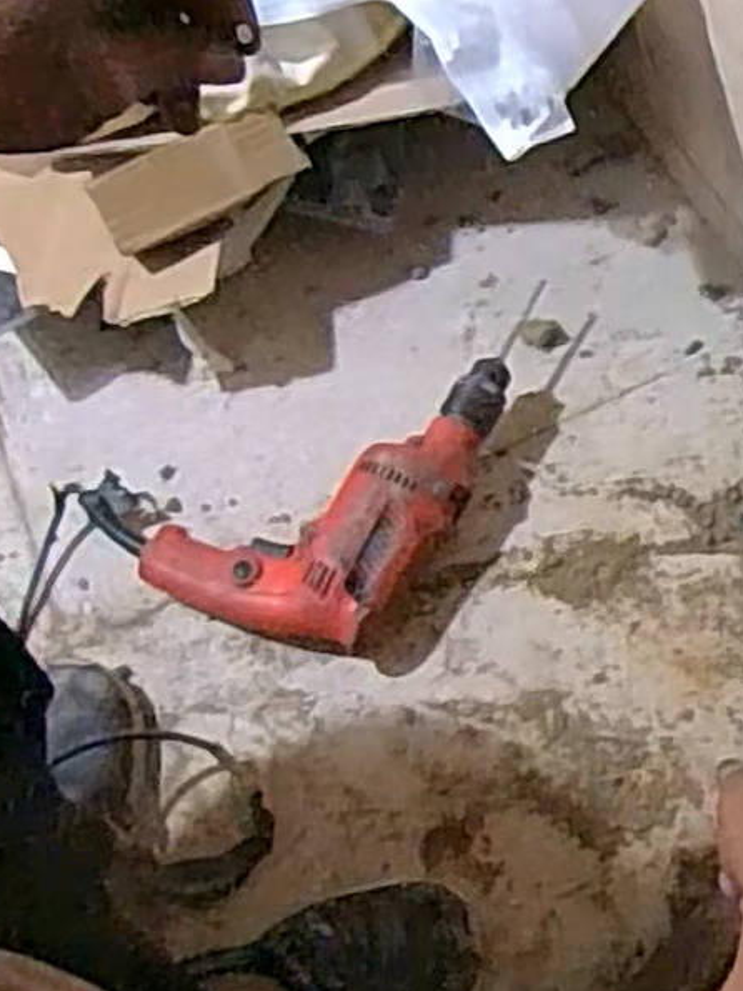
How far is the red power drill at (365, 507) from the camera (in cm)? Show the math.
Edges: (77, 499), (522, 325)
Actual size ≈ 34.8 cm
Size in the image = √((522 − 77)² + (499 − 325)²) = 478 px
Focal length ≈ 1200 px
Depth = focal length × actual size / size in the image = 1200 × 34.8 / 478 = 87.4 cm
